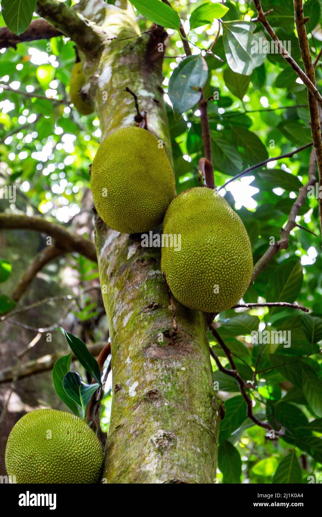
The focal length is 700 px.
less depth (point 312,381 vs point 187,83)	Point 187,83
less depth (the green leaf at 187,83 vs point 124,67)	The green leaf at 187,83
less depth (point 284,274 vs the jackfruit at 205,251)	The jackfruit at 205,251
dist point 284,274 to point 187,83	2 ft
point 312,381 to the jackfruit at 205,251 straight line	2 ft
